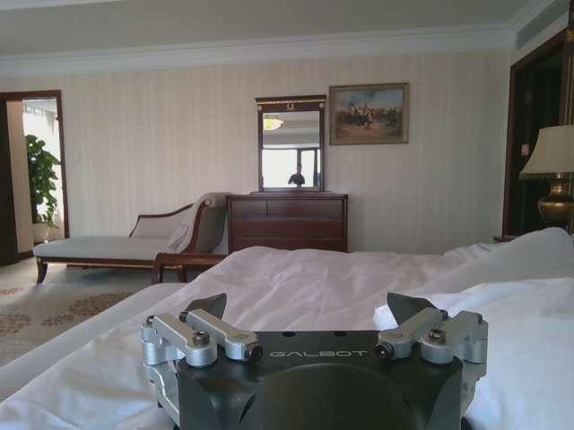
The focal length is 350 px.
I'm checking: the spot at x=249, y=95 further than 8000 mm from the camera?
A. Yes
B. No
B.
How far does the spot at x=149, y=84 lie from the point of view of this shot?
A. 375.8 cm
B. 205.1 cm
A.
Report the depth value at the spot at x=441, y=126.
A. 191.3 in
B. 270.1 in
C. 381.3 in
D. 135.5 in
D.
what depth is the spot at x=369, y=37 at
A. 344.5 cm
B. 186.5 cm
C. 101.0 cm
A.
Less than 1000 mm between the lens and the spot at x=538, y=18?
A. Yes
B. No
B.
